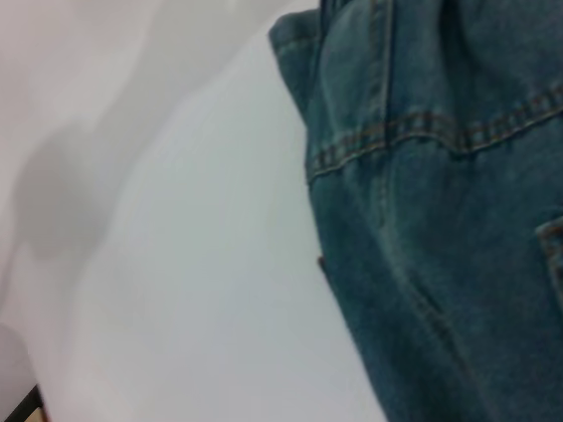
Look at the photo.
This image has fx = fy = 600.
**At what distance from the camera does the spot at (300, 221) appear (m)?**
~0.295m.

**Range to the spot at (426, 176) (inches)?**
~7.3in.

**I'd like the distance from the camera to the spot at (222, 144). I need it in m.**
~0.345m.

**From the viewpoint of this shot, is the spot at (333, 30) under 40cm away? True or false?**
True.

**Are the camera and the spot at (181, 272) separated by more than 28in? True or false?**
False.

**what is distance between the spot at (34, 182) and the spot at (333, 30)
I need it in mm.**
~283mm.

